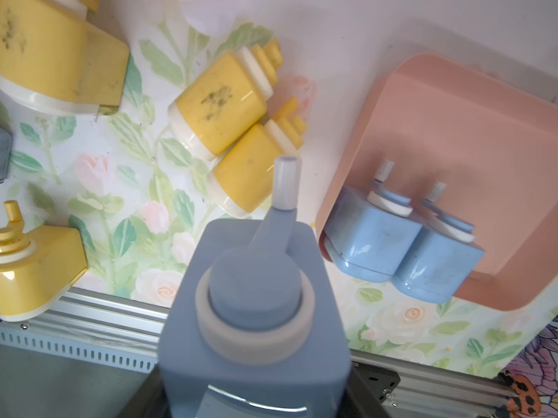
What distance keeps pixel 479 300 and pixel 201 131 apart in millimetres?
361

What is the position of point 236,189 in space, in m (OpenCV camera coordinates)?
(-0.033, -0.013, 0.173)

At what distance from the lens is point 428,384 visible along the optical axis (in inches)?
16.56

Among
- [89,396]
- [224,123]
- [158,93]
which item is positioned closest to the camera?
[224,123]

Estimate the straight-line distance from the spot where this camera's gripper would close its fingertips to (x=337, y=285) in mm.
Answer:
248

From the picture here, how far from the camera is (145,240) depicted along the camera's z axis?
268 millimetres

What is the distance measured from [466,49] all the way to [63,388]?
687 millimetres

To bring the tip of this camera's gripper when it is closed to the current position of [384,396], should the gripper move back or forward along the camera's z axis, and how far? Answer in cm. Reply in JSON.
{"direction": "back", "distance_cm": 2.5}

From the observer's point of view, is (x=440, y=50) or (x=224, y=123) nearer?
(x=224, y=123)

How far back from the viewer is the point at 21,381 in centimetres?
33.1

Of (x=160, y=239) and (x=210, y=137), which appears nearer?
(x=210, y=137)

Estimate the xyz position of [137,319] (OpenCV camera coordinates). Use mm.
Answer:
(-204, 149, 310)

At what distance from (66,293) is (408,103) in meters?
0.46

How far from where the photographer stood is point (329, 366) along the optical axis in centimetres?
6.4

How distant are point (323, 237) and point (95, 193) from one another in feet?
0.85

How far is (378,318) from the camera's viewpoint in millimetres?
351

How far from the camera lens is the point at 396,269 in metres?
0.22

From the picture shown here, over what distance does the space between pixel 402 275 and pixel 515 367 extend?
0.42 m

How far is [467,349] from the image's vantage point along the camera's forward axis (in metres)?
0.39

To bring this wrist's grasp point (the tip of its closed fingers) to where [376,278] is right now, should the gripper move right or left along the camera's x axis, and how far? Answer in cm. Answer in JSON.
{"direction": "right", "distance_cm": 9.7}

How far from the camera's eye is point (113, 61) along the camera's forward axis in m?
0.18

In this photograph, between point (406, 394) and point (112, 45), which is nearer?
point (112, 45)

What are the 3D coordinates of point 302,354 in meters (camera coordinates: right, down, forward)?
(0.006, 0.038, 0.065)

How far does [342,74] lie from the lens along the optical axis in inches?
9.19

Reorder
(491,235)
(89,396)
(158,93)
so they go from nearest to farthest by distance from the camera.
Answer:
(158,93), (491,235), (89,396)

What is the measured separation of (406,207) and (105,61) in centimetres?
26.9

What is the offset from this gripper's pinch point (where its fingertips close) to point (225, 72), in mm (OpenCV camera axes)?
(-24, -134, 56)
